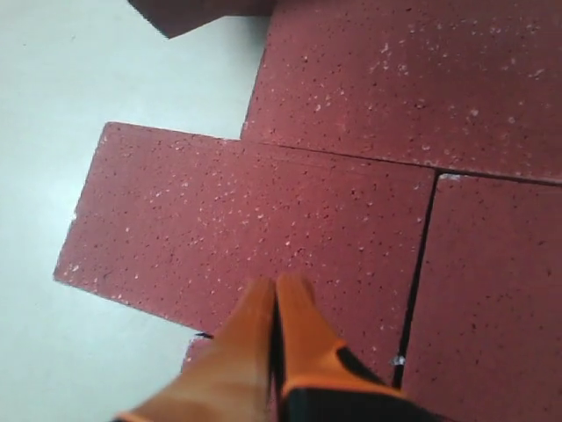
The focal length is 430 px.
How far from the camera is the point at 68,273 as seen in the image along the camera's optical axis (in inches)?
12.26

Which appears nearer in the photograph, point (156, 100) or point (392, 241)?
point (392, 241)

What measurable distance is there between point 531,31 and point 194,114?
0.244 m

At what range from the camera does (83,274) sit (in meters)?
0.307

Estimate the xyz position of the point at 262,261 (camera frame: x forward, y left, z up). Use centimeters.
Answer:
(26.2, 1.0, -4.1)

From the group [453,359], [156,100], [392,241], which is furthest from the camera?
[156,100]

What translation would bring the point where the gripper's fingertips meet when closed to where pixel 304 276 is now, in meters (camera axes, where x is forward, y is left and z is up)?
(0.130, -0.015, -0.016)

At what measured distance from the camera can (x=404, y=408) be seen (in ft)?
0.205

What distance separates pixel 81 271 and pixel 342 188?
7.61 inches

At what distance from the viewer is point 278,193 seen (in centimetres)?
26.9

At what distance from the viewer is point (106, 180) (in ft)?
1.046

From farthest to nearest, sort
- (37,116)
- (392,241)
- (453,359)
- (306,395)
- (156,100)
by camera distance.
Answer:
(37,116) > (156,100) > (392,241) > (453,359) > (306,395)

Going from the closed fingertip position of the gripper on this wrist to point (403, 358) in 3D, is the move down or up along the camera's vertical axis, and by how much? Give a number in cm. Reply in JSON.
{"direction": "down", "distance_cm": 5.2}

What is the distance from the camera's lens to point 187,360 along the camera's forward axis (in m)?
0.265

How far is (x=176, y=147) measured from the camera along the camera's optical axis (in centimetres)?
30.5

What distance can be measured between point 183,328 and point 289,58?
0.681 feet

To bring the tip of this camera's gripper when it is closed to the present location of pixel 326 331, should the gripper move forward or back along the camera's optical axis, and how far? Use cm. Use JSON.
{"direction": "back", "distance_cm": 3.3}

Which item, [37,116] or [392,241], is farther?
[37,116]

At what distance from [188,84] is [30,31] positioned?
22.3 centimetres

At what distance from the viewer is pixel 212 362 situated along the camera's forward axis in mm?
75

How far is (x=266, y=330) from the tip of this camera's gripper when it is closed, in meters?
0.033

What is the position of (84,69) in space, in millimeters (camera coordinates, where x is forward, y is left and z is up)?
(421, 188, 119)

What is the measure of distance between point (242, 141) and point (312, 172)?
54mm

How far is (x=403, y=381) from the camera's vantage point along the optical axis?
0.726ft

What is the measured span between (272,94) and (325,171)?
67 mm

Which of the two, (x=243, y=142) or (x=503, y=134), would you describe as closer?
(x=503, y=134)

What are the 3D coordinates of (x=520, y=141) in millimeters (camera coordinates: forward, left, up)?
(226, -124, 27)
